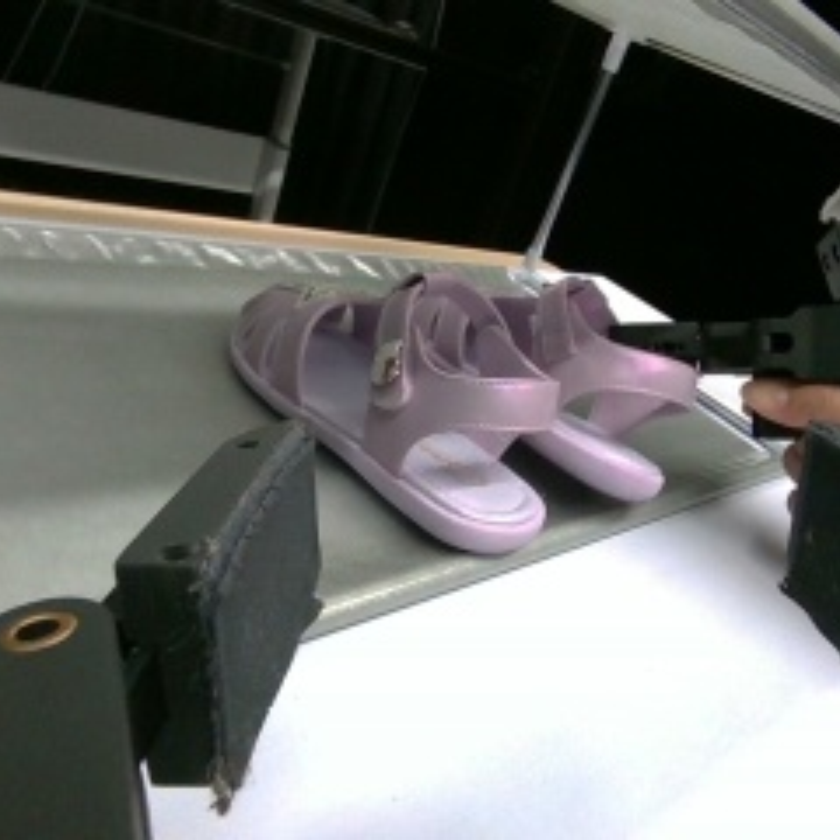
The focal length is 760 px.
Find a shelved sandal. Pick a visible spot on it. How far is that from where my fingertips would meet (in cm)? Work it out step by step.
Where the fingertips would meet: pixel (554, 471), depth ≈ 11.4 cm
Shelved sandal: pixel (421, 421), depth ≈ 25.5 cm
Ahead = object depth - fingertip depth = 25.5 - 11.4 = 14.1 cm
Right of the fingertips ≈ -3.2 cm
Down from the fingertips ≈ -0.7 cm
Total distance = √(ahead² + right² + down²) = √(14.1² + (-3.2)² + (-0.7)²) = 14.5 cm
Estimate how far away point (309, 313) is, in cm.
30.1
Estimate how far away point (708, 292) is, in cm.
144.8
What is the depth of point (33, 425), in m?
0.25
